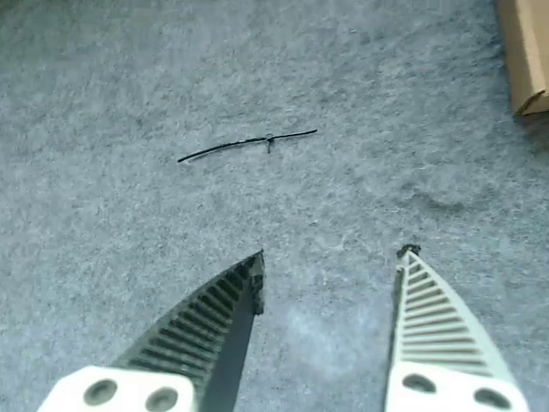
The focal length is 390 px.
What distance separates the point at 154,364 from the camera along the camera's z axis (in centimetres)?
8.5

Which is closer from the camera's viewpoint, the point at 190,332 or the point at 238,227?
the point at 190,332

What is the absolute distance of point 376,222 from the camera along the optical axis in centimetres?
24.9

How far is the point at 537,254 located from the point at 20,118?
421mm

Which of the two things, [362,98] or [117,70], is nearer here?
[362,98]

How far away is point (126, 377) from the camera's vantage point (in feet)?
0.252

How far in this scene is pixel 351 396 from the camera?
0.252 meters

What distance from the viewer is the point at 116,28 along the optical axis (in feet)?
1.052

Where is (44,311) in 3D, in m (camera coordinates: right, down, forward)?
(-0.204, 0.093, 0.344)

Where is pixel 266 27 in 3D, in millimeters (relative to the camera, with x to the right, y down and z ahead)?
(-6, -127, 276)

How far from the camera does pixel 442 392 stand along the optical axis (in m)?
0.071

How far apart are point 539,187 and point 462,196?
0.040 metres

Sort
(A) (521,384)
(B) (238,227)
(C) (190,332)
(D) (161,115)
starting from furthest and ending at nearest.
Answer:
1. (D) (161,115)
2. (B) (238,227)
3. (A) (521,384)
4. (C) (190,332)

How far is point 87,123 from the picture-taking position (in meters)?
0.330

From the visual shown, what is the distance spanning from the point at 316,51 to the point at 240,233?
136 millimetres

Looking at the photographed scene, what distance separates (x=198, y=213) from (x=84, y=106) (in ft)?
0.470

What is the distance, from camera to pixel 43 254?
345mm
